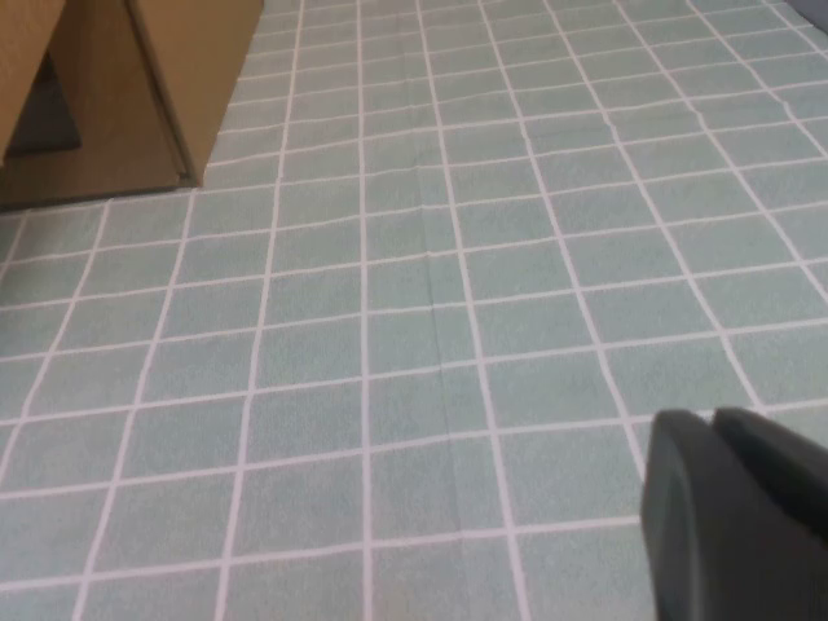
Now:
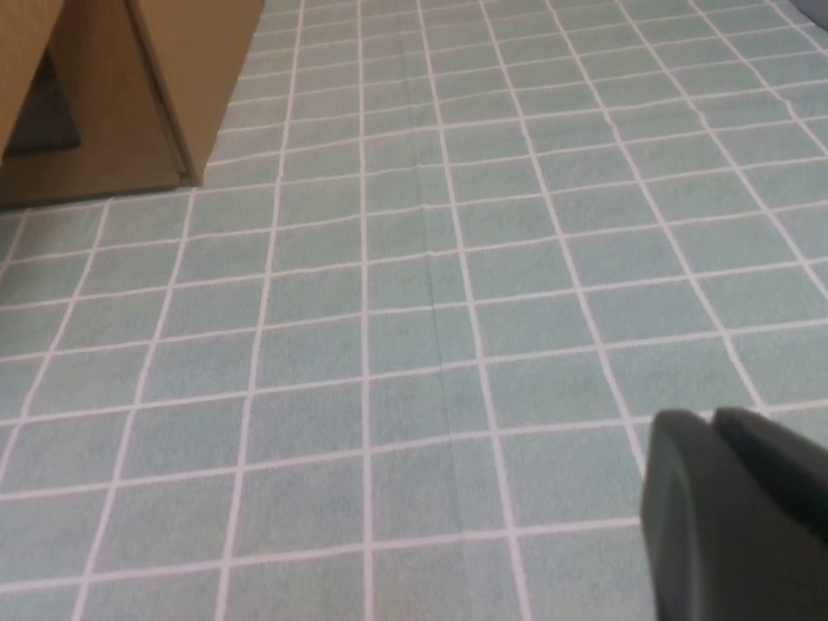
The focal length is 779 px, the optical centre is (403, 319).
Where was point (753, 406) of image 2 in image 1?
[751, 406]
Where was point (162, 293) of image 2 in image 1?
[162, 293]
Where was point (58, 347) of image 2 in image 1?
[59, 347]
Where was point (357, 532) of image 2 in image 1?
[357, 531]
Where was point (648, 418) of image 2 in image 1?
[647, 418]
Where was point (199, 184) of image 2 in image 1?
[199, 185]
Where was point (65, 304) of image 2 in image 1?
[65, 305]
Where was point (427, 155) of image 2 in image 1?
[426, 156]
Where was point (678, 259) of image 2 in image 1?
[676, 259]
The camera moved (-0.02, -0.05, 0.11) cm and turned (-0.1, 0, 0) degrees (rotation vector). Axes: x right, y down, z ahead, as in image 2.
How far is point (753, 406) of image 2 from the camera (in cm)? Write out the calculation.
In image 1: (751, 406)
Lens distortion: small
Corrected for the turn = (751, 406) rotated by (0.1, 0, 0) degrees = (751, 405)
Shift in x = 751 - 753 = -2 px, too small to triangulate
Depth by eye ≈ 27.0 cm
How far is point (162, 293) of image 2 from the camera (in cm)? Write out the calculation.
In image 1: (162, 293)
Lens distortion: small
Corrected for the turn = (162, 293) rotated by (0.1, 0, 0) degrees = (162, 292)
Shift in y = 292 - 293 = -1 px, too small to triangulate
Depth by eye ≈ 36.2 cm
